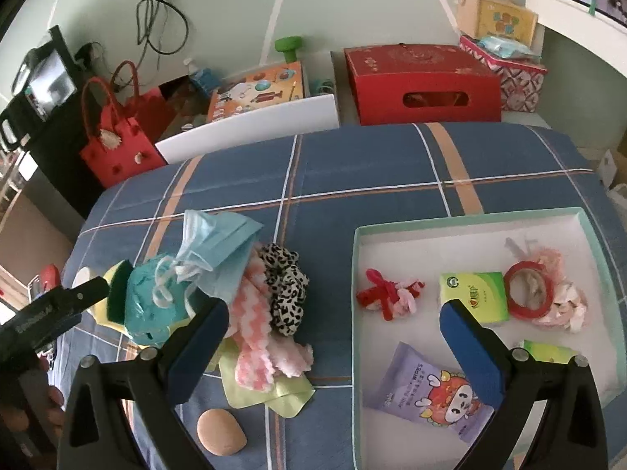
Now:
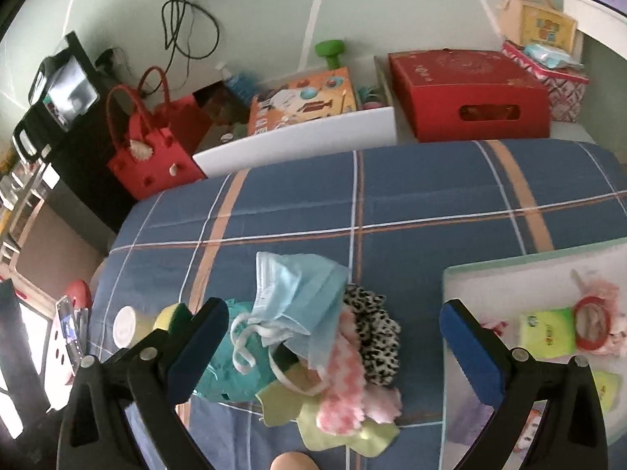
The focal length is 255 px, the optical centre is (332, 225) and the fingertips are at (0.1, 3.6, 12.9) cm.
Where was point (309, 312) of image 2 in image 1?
[215, 252]
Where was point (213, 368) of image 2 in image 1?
[141, 309]
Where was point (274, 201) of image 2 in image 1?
[220, 179]
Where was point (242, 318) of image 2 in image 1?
[164, 260]
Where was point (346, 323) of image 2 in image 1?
[257, 273]
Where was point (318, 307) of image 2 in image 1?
[224, 249]
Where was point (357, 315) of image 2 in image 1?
[271, 270]
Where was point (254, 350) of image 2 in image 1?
[173, 290]
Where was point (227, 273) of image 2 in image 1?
[174, 242]
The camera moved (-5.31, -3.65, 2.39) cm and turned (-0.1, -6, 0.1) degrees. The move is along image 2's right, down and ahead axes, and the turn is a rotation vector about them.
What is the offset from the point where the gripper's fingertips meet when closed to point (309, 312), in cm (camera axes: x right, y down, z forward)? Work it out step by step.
In image 1: (215, 252)
Lens distortion: too large to triangulate
Depth by eye ≈ 15.8 cm
Right of the camera ≈ -1.5 cm
Down from the camera ≈ 5.6 cm
Offset = (right, down, depth) − fingertips = (-1.5, 5.6, 15.8) − (0.1, 3.6, 12.9) = (-1.6, 2.0, 2.9) cm
Between the fingers? no
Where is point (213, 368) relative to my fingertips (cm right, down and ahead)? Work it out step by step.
In image 1: (141, 309)
Lens distortion: too large to triangulate
Depth by eye ≈ 15.4 cm
Right of the camera ≈ -8.9 cm
Down from the camera ≈ 10.8 cm
Offset = (right, down, depth) − fingertips = (-8.9, 10.8, 15.4) − (0.1, 3.6, 12.9) = (-9.0, 7.2, 2.5) cm
Between the fingers? no
